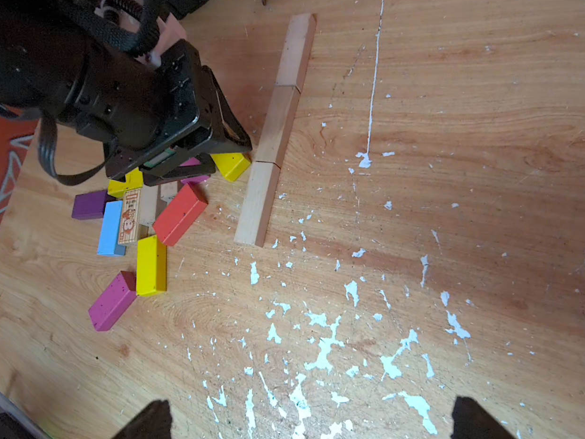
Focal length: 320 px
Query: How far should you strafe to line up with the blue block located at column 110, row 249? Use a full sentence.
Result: Seen from the wrist camera, the blue block located at column 110, row 249 is offset from the fingertips by 0.240 meters to the left.
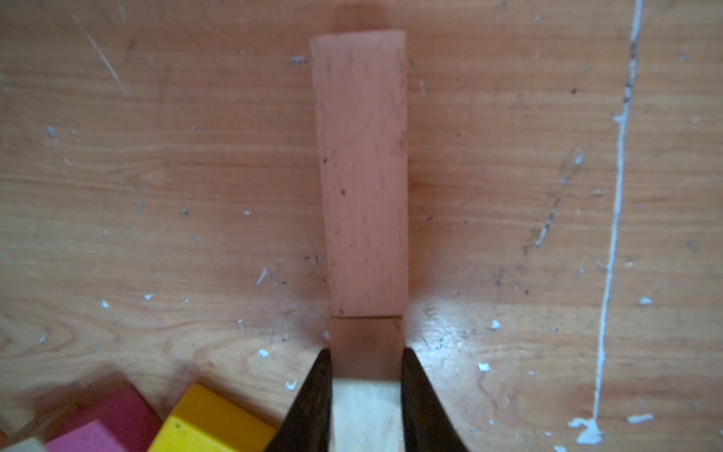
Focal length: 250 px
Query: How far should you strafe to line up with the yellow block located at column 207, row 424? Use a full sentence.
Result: Seen from the wrist camera, the yellow block located at column 207, row 424 is offset from the fingertips by 0.061 meters to the left.
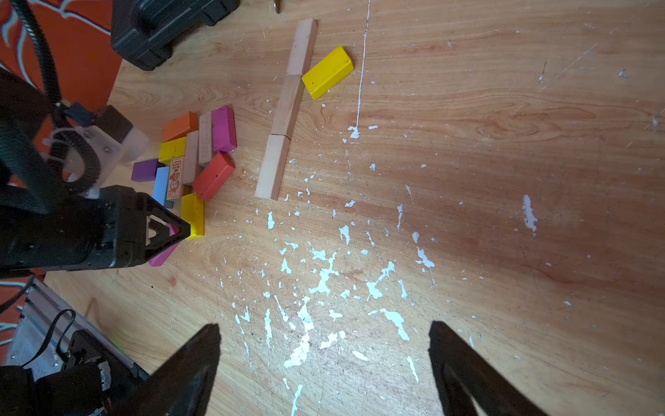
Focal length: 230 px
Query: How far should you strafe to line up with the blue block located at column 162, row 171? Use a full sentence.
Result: Seen from the wrist camera, the blue block located at column 162, row 171 is offset from the fingertips by 0.258 meters to the left.
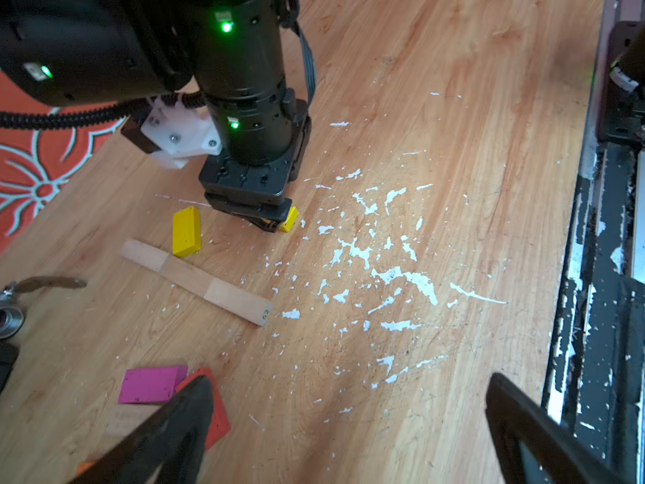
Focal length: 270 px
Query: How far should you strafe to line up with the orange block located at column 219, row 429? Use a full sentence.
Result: Seen from the wrist camera, the orange block located at column 219, row 429 is offset from the fingertips by 0.115 meters to the left.
